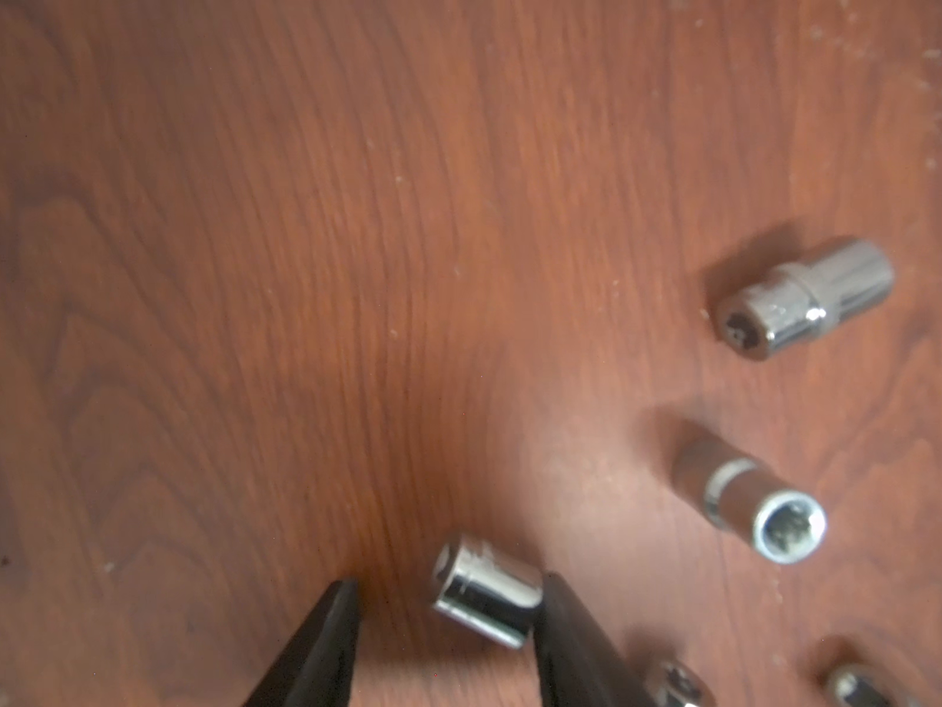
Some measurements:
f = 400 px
**Question:** How far left or right should I steer the arm to line up with the short socket at pixel (489, 590)? In cm, please. Digits only. Count right as positive.
**Answer:** 0.9

